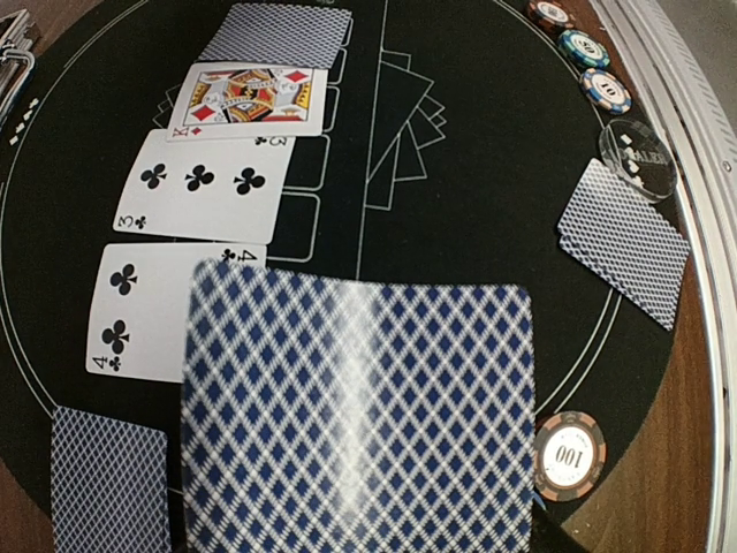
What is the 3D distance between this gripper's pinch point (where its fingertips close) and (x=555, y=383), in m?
0.10

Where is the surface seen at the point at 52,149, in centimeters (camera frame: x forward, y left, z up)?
(16.9, 20.0, 8.5)

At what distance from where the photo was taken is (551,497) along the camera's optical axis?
0.440 ft

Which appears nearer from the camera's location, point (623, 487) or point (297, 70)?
point (623, 487)

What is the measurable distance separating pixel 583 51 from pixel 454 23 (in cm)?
9.6

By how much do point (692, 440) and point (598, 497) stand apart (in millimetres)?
74

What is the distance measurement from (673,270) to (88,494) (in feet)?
1.05

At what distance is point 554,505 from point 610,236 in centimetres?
13.7

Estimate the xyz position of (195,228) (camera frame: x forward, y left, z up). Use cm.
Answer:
(16.2, 8.4, 2.7)

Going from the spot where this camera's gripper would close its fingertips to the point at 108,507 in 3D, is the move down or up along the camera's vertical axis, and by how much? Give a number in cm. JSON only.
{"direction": "down", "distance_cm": 4.3}

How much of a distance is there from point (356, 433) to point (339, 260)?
0.11m

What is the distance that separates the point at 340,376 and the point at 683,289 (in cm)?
22.6

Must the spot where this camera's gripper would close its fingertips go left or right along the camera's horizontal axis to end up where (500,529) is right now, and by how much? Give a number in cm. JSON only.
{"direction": "right", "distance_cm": 2.1}

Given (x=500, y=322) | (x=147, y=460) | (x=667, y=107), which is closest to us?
(x=500, y=322)

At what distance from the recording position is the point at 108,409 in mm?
136

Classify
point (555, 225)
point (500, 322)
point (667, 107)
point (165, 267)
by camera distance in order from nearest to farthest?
point (500, 322), point (165, 267), point (555, 225), point (667, 107)

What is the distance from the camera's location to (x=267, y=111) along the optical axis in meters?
0.18

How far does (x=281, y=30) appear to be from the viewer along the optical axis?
203mm

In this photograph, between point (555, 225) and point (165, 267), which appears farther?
point (555, 225)

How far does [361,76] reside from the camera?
0.20 meters

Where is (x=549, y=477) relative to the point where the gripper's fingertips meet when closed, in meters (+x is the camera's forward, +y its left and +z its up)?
(0.043, -0.070, -0.025)

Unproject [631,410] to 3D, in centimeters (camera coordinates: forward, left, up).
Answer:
(15.7, -12.5, -6.0)

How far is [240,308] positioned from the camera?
55 mm

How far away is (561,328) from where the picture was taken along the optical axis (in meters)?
0.17

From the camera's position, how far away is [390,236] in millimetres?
170

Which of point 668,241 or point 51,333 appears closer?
point 51,333

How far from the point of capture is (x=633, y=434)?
15.4 centimetres
